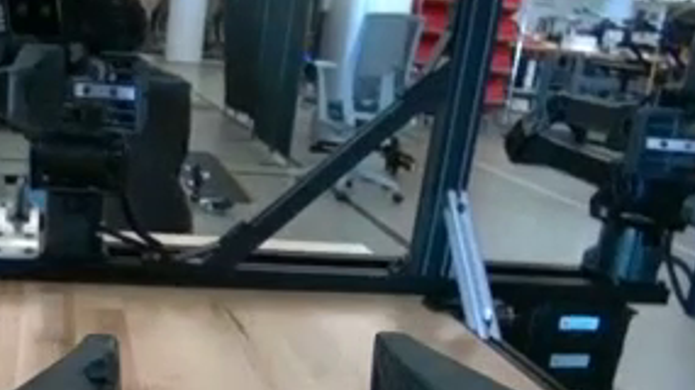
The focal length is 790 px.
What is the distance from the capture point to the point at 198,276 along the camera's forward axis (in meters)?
0.751

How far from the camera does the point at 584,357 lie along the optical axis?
0.901 meters

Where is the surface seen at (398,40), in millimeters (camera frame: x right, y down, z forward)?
(267, -911, 4882)

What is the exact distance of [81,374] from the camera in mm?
84

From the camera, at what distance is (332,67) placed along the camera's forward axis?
5.216 metres

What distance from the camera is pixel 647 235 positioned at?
0.921 metres

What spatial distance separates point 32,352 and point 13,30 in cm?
23.8

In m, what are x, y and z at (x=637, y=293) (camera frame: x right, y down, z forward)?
(0.302, 0.108, 0.921)

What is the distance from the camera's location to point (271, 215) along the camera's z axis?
76.9 cm

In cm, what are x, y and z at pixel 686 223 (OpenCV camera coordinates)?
(34.7, 3.2, 91.7)

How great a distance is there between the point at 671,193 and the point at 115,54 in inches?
24.17

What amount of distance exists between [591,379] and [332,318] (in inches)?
13.26

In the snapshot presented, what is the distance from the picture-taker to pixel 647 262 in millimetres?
925

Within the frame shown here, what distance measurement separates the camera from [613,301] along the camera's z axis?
0.903 m

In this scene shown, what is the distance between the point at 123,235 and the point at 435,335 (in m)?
0.301

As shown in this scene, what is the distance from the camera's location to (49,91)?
52.4 cm
